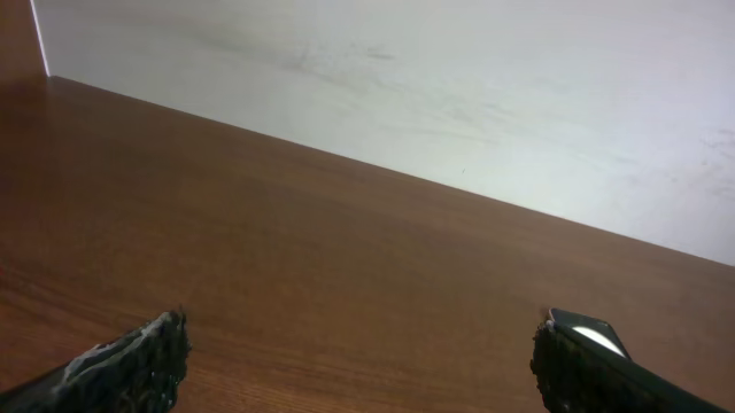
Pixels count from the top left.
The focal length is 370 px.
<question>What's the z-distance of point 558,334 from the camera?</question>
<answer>9.0 centimetres.</answer>
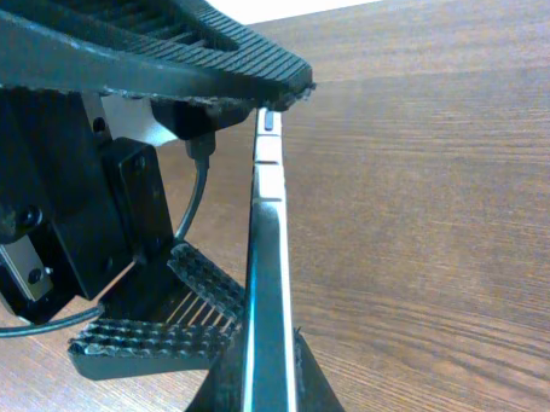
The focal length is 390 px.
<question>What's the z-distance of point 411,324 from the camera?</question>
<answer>26.4 centimetres.</answer>
